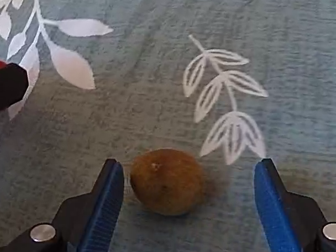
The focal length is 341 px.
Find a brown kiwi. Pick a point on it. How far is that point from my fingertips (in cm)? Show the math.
Where the fingertips would meet: pixel (188, 177), depth ≈ 12.9 cm
Brown kiwi: pixel (166, 180), depth ≈ 11.7 cm
Forward = object depth - fingertip depth = 11.7 - 12.9 = -1.2 cm
Right of the fingertips ≈ -0.8 cm
Down from the fingertips ≈ -0.2 cm
Straight-line distance = sqrt(forward^2 + right^2 + down^2) = sqrt((-1.2)^2 + (-0.8)^2 + (-0.2)^2) = 1.5 cm
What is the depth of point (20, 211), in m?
0.134
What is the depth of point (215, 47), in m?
0.178
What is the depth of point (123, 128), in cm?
15.6
